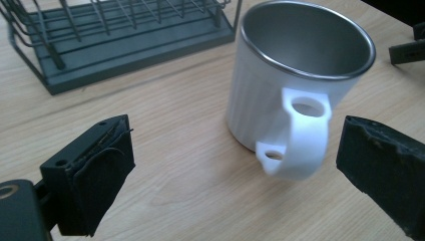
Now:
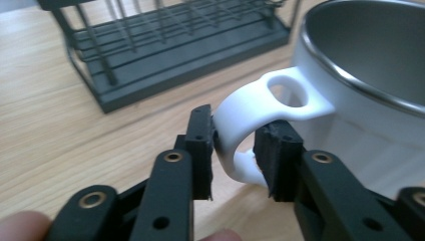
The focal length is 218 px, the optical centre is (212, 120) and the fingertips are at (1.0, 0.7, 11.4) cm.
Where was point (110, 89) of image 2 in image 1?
[58, 73]
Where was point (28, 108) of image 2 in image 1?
out of view
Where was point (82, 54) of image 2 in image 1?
[28, 38]
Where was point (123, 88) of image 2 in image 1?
[71, 73]
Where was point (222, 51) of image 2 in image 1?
[169, 44]
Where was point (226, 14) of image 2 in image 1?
[172, 11]
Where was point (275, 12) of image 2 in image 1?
[221, 12]
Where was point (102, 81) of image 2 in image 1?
[50, 65]
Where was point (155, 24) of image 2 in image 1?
[106, 14]
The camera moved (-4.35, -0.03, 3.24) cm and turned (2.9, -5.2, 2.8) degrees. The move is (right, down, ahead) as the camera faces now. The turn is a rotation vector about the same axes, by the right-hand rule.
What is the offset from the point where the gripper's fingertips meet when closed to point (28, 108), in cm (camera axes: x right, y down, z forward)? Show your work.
Same point in image 1: out of view, so can't triangulate
Depth by eye ~ 21.4 cm
Right of the camera ~ -18.3 cm
Down from the camera ~ -1.2 cm
Offset = (right, down, depth) - fingertips = (-18.3, -1.2, 21.4) - (1.0, 0.7, 11.4) = (-19.3, -1.9, 10.0) cm
Would the fingertips close on that exact spot? no
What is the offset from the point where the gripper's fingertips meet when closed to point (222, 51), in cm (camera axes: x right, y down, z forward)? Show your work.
Same point in image 1: (169, 44)
Lens distortion: small
With the camera's turn undone = (169, 44) rotated by (-2.9, 5.2, -2.8) degrees = (186, 59)
Shift in x = 186 - 222 = -36 px
Pixels from centre = 186 - 212 = -26 px
Depth = (focal length * move right - pixels from centre * move ahead) / shift = (218 * (-4.35) - (-26) * 3.24) / (-36) = (-948.3 - (-84.24)) / (-36) = -864.06 / (-36) = 24.0 cm
Right of the camera = (x - centre x) * depth / focal length = (222 - 212) * 24.0 / 218 = 1.1 cm
Down from the camera = (y - centre y) * depth / focal length = (51 - 120) * 24.0 / 218 = -7.6 cm
Offset = (right, down, depth) - fingertips = (1.1, -7.6, 24.0) - (1.0, 0.7, 11.4) = (0.1, -8.3, 12.6) cm
Would the fingertips close on that exact spot? no
